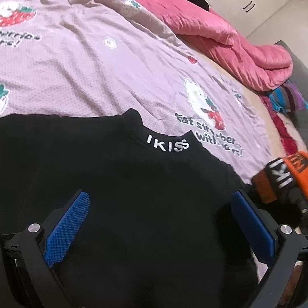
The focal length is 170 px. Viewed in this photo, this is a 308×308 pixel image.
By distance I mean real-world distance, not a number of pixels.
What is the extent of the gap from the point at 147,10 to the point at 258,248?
61.4cm

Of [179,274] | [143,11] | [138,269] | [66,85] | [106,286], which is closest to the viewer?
[106,286]

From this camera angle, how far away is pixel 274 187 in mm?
195

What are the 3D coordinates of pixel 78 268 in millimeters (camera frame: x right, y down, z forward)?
(-76, 116, 136)

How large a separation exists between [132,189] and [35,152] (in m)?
0.125

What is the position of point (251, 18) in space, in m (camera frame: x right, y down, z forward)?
(1.475, -2.046, 1.731)

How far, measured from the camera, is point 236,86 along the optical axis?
0.690m

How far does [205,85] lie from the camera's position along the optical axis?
0.515m

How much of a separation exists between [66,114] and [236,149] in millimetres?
424

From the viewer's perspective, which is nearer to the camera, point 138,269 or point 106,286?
point 106,286

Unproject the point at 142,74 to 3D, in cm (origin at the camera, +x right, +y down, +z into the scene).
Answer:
(-2.6, -17.2, 34.9)

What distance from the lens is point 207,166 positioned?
0.325 metres

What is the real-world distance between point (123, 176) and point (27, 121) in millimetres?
137

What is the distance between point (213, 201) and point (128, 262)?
0.187m

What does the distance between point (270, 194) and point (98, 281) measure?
0.797ft

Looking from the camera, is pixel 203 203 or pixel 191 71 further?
pixel 191 71

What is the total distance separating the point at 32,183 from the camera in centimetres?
14.2

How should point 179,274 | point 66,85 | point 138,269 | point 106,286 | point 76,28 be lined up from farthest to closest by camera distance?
point 76,28 → point 66,85 → point 179,274 → point 138,269 → point 106,286

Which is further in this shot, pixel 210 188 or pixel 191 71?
pixel 191 71

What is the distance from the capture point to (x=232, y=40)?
76.7 centimetres

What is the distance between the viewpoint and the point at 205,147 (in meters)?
0.370

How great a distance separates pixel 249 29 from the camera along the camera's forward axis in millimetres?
1923

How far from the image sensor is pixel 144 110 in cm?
30.6
